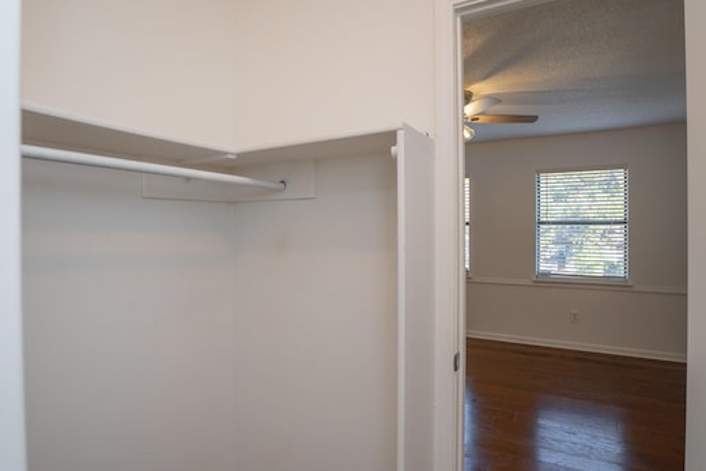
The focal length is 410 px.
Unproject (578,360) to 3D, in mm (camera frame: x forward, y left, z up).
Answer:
(4661, -2496, -1393)

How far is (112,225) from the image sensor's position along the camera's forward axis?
1.34m

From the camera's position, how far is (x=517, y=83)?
3.22m

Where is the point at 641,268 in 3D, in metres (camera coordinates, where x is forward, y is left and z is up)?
(4.77, -3.20, -0.38)

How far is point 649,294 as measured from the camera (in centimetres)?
473

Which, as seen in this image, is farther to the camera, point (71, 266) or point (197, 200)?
point (197, 200)

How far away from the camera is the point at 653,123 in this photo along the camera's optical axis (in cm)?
458

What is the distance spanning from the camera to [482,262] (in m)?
5.57

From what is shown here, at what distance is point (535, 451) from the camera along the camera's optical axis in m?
2.72

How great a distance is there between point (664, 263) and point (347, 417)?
465cm

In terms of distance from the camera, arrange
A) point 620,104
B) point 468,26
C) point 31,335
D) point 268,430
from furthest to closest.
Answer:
point 620,104
point 468,26
point 268,430
point 31,335

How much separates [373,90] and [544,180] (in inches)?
173

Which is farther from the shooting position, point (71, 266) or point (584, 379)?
point (584, 379)

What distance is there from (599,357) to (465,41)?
3959mm

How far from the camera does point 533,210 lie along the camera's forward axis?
206 inches

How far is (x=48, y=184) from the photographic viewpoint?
117cm

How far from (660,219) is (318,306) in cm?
464

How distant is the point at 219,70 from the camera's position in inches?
67.7

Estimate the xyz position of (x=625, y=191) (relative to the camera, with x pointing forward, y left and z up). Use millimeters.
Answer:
(4842, -3045, 487)

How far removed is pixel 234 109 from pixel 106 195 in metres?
0.69

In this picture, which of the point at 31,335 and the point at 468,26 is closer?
the point at 31,335

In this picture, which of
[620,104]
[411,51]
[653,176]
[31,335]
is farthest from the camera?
[653,176]

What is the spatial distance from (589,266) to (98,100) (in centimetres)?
526
